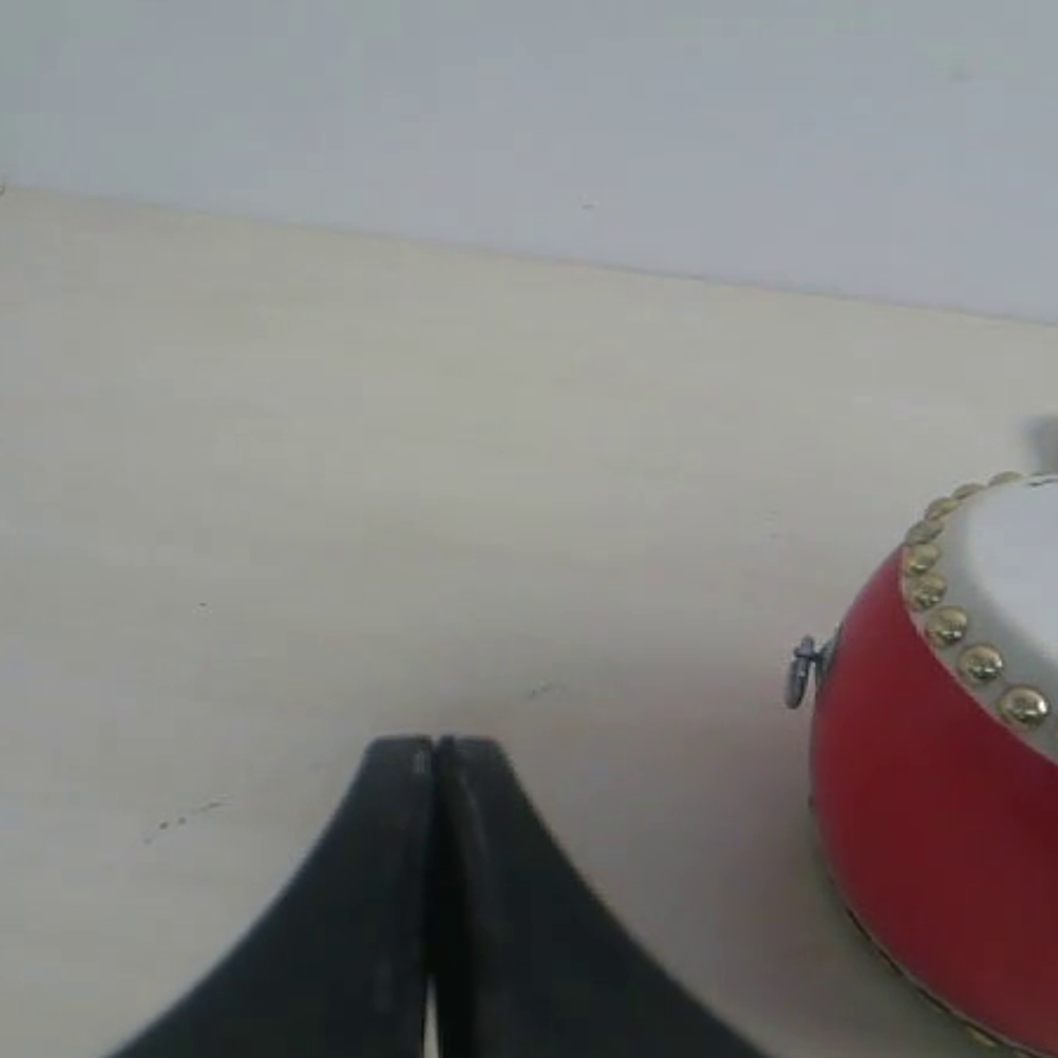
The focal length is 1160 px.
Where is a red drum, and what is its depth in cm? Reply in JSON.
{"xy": [1000, 729], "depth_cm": 24.2}
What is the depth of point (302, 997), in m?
0.071
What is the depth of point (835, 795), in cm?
28.6
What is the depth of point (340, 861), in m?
0.089
